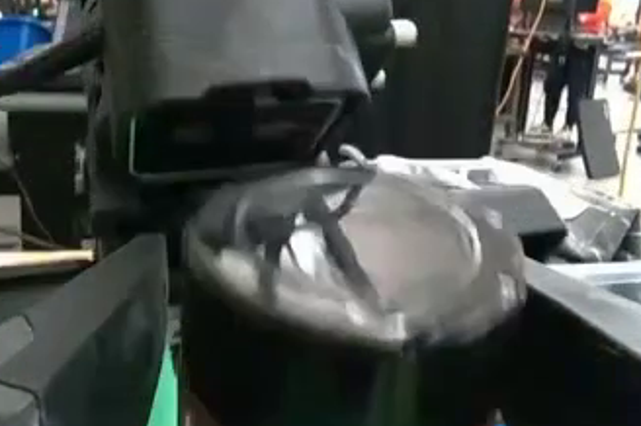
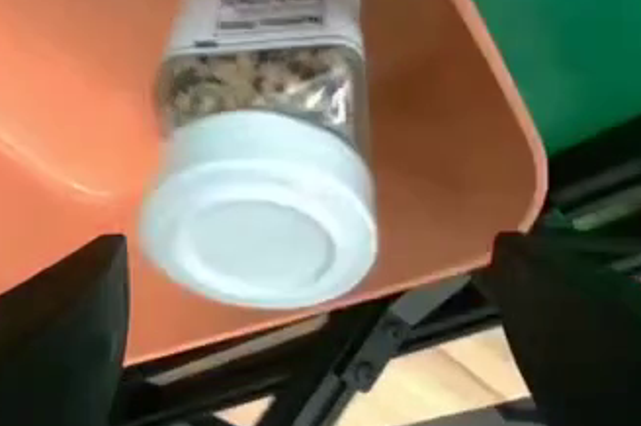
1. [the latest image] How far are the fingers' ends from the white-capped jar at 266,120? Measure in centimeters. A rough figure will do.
3 cm.
